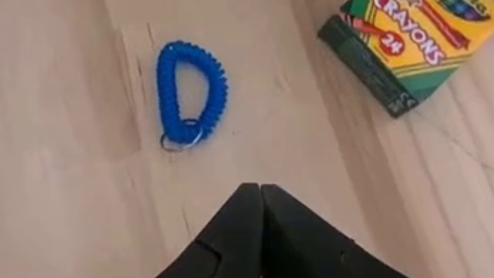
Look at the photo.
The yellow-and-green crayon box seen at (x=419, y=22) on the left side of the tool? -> no
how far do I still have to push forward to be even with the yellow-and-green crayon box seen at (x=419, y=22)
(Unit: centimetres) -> 18.0 centimetres
